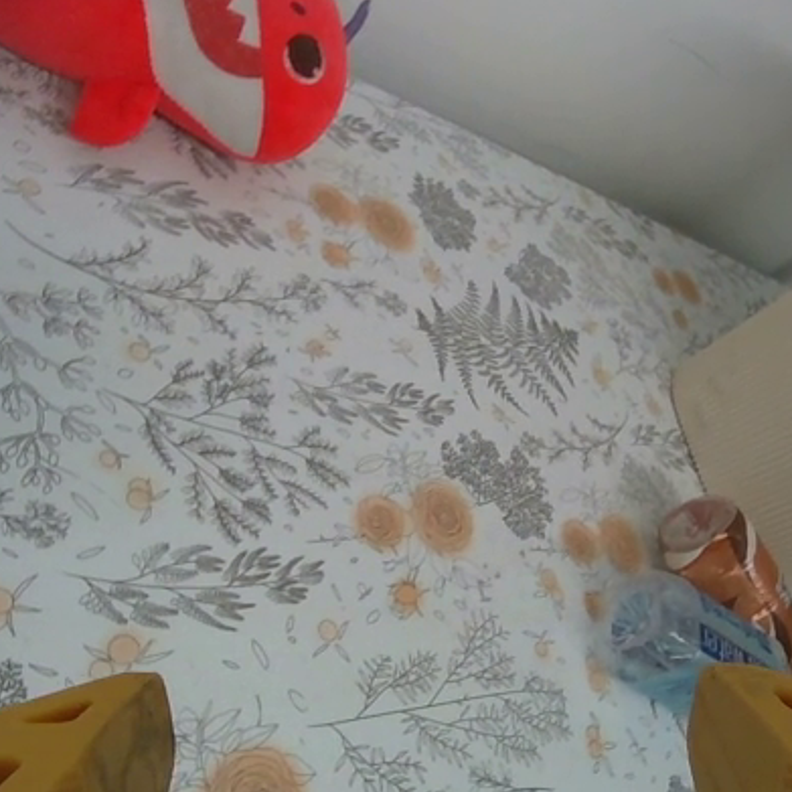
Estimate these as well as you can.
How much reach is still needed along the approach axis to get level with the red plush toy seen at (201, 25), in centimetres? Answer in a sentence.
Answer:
Along where the gripper points, the separation between its tips and the red plush toy seen at (201, 25) is 33.4 cm.
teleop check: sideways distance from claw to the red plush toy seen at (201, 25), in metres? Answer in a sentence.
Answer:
Measured left/right from the fingertips, the red plush toy seen at (201, 25) sits 0.104 m left.
